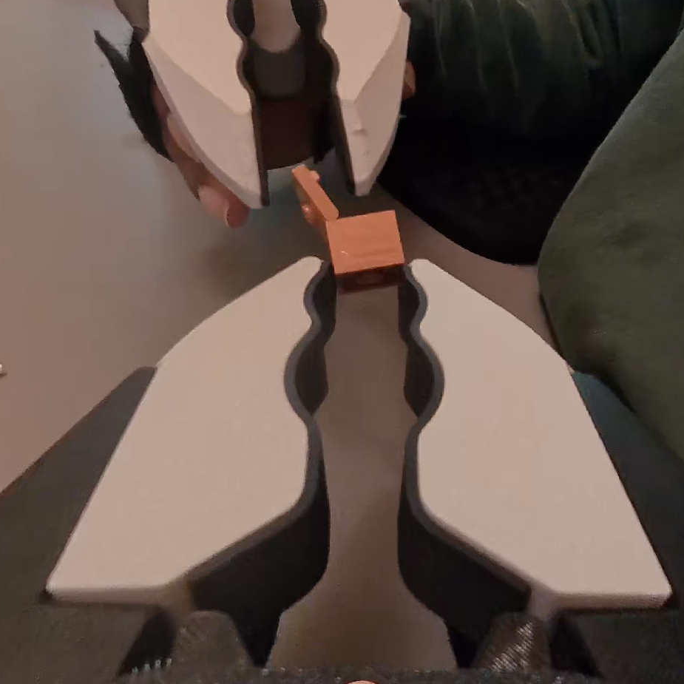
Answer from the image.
In this picture, how far from the camera is pixel 170,285, in centimeters? Leave out the unit.

23.6

Tell me which of pixel 554,452 and pixel 228,231 is more distant from the lens.

pixel 228,231

What's farther from the viewpoint: pixel 573,240 or pixel 235,62?

pixel 573,240

Depth to pixel 655,136, please. (in centimeters) Leave out the unit.

25.6

